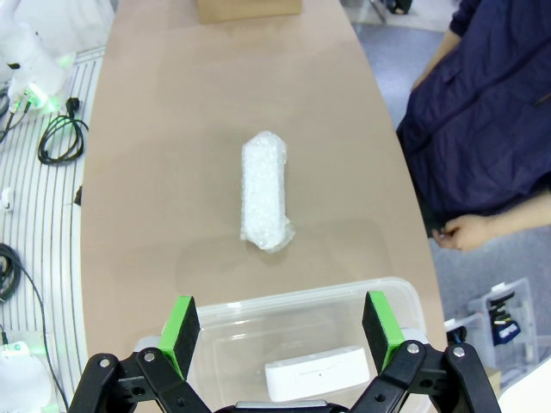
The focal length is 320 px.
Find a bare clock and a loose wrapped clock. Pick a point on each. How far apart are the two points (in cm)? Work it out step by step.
Bare clock: pixel (313, 375), depth ≈ 36.1 cm
Loose wrapped clock: pixel (264, 198), depth ≈ 42.5 cm
Offset in the image plane ≈ 23.5 cm
Depth offset = 42.5 - 36.1 = 6.4 cm
Total distance = √(offset in the image plane² + depth offset²) = √(23.5² + 6.4²) = 24.4 cm
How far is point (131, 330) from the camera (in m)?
0.43
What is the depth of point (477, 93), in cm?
45.8
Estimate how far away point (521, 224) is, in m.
0.48
